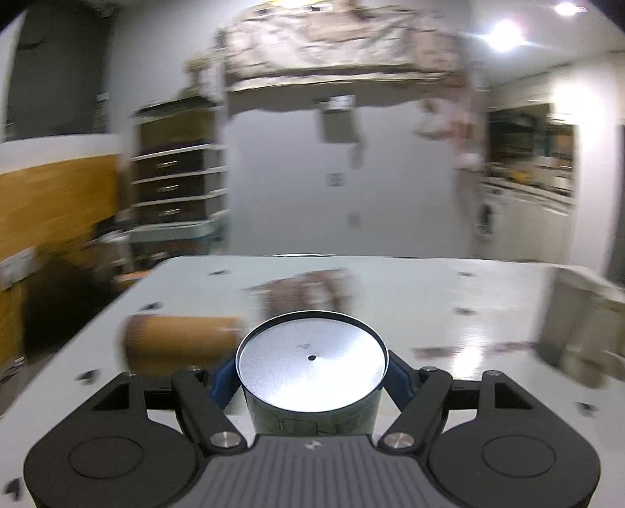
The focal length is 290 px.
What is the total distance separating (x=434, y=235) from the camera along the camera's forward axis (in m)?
1.236

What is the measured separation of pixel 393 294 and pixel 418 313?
0.069 meters

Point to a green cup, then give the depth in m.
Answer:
(312, 373), 0.117 m

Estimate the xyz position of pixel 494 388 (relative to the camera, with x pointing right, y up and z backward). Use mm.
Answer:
(62, -44, -78)

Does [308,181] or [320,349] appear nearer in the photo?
[320,349]

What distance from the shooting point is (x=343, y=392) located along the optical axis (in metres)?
0.107

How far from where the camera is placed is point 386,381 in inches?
4.67

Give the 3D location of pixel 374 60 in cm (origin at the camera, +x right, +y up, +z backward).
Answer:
(24.4, 79.0, -98.5)

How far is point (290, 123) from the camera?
112.3 cm

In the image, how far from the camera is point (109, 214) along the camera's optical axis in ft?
3.658

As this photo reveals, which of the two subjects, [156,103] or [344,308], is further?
[156,103]

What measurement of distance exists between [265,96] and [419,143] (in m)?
0.660

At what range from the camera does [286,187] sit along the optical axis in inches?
47.84

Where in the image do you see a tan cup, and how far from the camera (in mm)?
(179, 345), 244 mm

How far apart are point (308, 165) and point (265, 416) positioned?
1.161 m

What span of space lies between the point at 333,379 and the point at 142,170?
1.148 meters

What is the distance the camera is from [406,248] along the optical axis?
4.142 feet

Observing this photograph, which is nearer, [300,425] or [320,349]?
[300,425]

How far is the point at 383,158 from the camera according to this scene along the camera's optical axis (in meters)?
1.156
